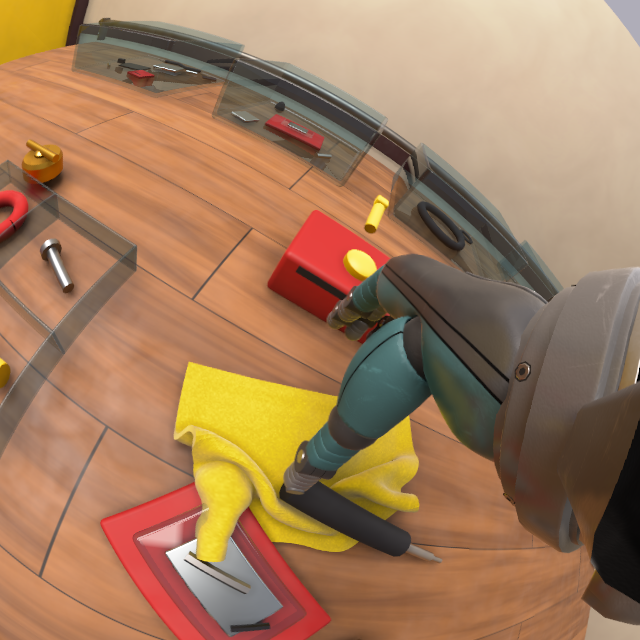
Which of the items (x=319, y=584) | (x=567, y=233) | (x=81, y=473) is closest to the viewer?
(x=81, y=473)

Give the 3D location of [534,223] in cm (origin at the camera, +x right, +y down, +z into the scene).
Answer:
(91.1, -41.0, 96.1)

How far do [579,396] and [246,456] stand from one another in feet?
0.585

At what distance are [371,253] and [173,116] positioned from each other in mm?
439

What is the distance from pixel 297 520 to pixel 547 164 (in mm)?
1309

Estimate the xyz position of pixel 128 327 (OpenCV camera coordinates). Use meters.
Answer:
(-0.152, 0.006, 0.198)

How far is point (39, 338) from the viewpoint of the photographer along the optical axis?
0.492ft

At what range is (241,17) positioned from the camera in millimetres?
649

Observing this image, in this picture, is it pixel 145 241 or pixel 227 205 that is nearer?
pixel 145 241

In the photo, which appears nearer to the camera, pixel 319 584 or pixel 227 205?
pixel 319 584

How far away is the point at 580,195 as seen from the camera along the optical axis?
0.788 metres

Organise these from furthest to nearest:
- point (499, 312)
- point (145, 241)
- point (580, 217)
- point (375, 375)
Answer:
point (580, 217) > point (145, 241) > point (375, 375) > point (499, 312)

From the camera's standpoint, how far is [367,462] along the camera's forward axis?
23.6cm

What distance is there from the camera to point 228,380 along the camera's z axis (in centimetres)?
21.5

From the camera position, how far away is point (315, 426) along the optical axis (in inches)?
9.14

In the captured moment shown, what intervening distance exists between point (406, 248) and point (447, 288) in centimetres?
45.0

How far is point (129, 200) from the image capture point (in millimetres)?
257

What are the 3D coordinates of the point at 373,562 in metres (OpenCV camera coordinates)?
(0.046, 0.207, 0.186)

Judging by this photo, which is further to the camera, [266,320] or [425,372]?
[266,320]

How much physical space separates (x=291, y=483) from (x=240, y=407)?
9.1 centimetres

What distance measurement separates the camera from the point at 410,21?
1.887ft

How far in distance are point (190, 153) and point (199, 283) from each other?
245 millimetres

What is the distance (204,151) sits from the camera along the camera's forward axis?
36.9cm
